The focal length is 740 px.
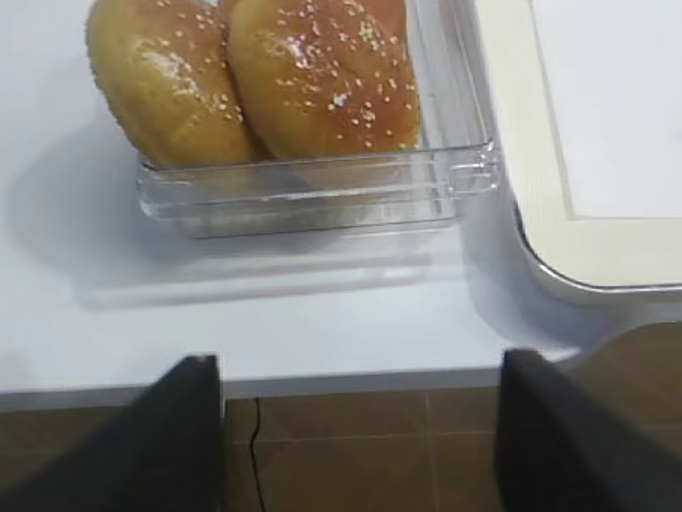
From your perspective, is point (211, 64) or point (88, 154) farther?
point (88, 154)

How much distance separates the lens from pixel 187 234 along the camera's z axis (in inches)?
11.94

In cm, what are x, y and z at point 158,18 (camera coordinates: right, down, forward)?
(-6.5, -8.4, 26.5)

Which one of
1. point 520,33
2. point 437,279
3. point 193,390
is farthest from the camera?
point 520,33

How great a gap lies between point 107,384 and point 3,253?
0.263ft

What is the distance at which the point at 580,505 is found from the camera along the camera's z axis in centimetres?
8.5

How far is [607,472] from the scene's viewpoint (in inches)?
3.15

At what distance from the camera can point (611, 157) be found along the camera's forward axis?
33.7cm

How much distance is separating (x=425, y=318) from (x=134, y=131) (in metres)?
0.128

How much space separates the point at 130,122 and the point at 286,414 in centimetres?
86.5

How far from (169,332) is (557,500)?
0.694 feet

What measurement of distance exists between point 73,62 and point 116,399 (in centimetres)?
18.9

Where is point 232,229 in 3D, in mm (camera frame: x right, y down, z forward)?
(-44, -11, 300)

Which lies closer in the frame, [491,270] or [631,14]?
[491,270]

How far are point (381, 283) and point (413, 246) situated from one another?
0.024m

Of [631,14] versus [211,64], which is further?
[631,14]

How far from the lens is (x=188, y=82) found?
26.1 cm

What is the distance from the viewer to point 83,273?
11.81 inches

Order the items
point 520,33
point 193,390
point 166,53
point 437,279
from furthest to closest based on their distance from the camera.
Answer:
1. point 520,33
2. point 437,279
3. point 166,53
4. point 193,390

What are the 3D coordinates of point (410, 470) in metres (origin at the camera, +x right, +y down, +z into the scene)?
(0.097, 0.300, 1.030)

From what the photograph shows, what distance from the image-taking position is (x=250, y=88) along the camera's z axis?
0.872 feet

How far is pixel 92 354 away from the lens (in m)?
0.278

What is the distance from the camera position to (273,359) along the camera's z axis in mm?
275
